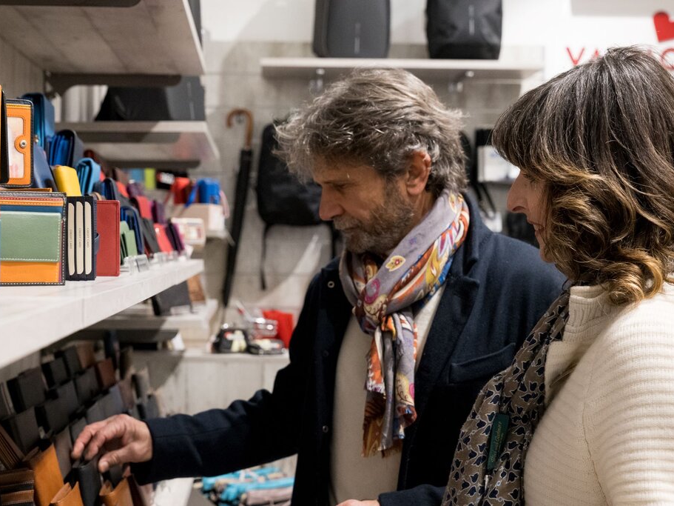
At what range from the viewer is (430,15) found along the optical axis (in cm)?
427

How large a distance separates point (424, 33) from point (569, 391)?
3928 millimetres

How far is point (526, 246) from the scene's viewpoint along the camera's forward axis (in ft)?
6.03

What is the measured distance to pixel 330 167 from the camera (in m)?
1.80

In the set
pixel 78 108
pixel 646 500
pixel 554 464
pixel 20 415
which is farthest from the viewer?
pixel 78 108

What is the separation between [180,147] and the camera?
2836 millimetres

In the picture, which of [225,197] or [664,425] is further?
[225,197]

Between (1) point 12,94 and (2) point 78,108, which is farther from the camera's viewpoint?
(2) point 78,108

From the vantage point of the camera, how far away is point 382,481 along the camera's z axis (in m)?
1.71

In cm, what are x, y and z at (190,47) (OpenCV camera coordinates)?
(-38, -53, 194)

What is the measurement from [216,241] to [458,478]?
3364mm

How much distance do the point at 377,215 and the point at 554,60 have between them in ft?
11.1

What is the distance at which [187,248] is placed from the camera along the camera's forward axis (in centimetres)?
230

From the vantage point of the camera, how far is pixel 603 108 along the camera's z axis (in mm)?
1085

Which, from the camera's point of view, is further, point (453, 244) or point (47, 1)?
point (453, 244)

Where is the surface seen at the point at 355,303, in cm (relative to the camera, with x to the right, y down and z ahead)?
(4, 12, 181)

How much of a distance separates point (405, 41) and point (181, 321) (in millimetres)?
2666

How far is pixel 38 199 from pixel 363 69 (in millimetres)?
1072

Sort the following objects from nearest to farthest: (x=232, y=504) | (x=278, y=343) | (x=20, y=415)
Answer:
(x=20, y=415) → (x=232, y=504) → (x=278, y=343)

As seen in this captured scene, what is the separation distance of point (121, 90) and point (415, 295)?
143 cm

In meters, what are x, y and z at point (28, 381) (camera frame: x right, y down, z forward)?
(-0.61, 0.25, 1.47)

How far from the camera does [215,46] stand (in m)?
4.57

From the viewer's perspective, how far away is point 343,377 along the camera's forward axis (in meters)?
1.81
